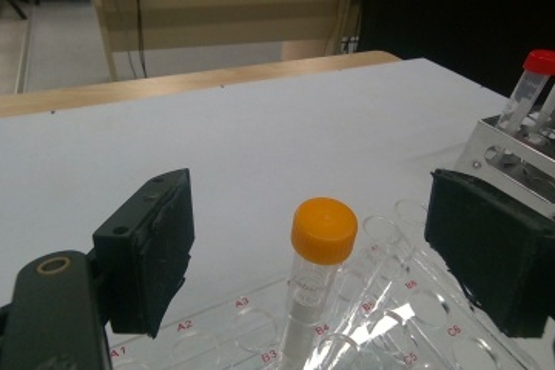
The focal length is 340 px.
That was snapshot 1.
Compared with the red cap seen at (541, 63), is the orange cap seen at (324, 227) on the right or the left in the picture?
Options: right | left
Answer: left
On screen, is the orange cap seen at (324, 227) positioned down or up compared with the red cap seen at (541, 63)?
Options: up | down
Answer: down
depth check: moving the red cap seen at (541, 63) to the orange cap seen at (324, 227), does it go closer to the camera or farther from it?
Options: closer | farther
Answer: closer
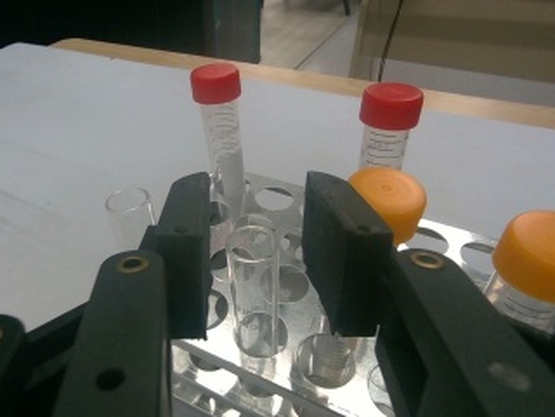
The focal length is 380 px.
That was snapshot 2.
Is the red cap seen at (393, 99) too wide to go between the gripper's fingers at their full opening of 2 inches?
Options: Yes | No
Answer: No
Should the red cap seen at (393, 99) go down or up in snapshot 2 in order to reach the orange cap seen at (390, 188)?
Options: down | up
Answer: down
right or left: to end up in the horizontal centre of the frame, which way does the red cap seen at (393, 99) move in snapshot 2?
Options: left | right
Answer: left
